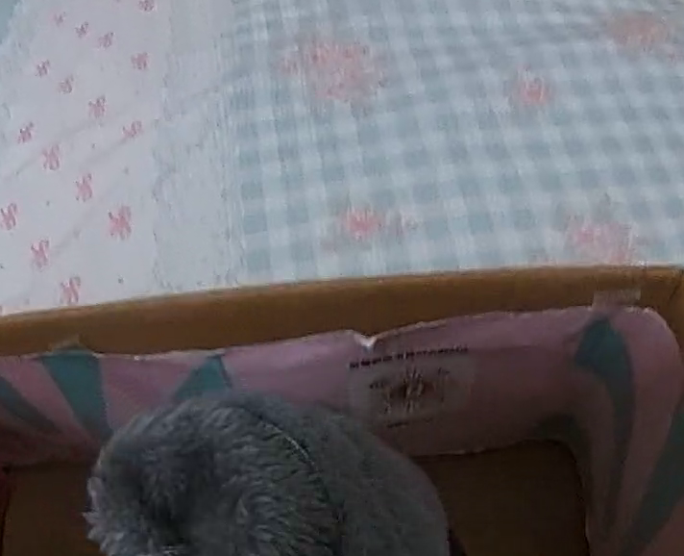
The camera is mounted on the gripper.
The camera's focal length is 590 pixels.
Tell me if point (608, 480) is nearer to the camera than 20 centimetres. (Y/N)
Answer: Y.
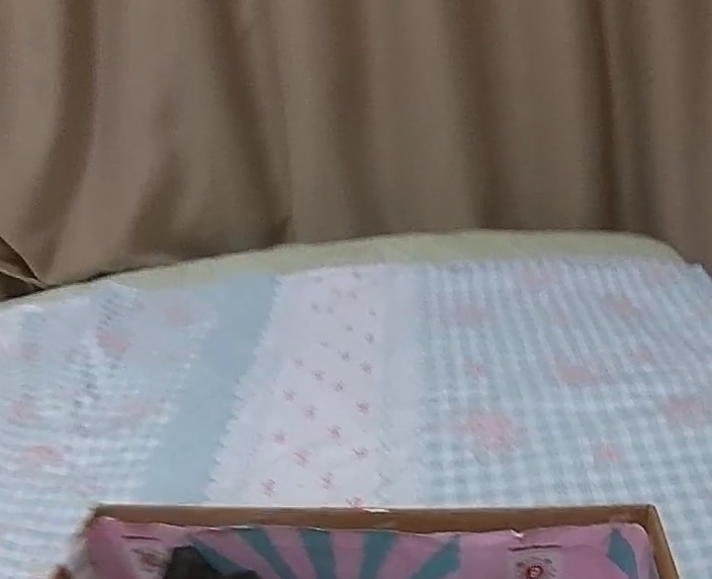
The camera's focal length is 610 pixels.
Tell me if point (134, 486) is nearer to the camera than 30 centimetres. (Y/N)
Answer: N.
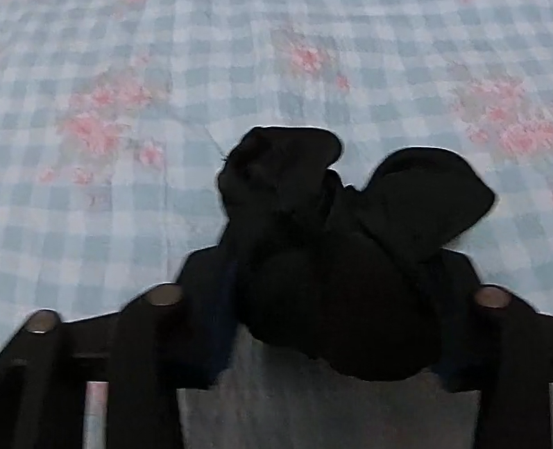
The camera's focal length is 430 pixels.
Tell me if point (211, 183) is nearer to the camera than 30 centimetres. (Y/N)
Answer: Y.
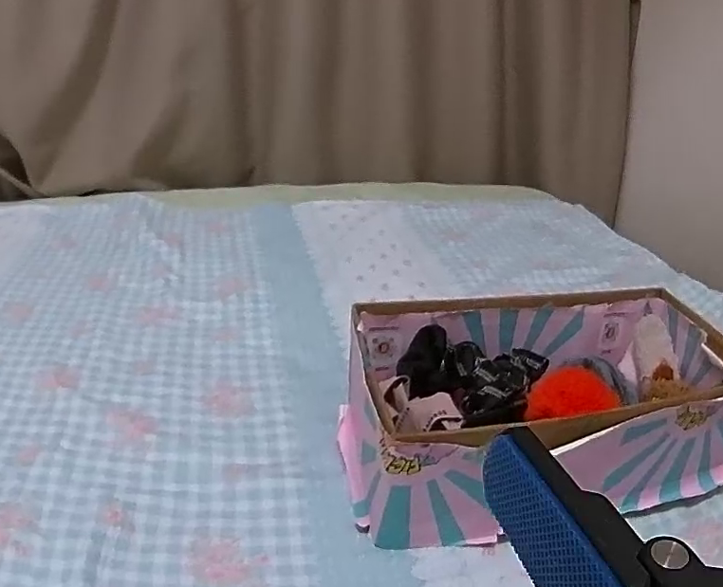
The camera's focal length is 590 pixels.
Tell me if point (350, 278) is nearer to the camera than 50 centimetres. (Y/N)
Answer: N.
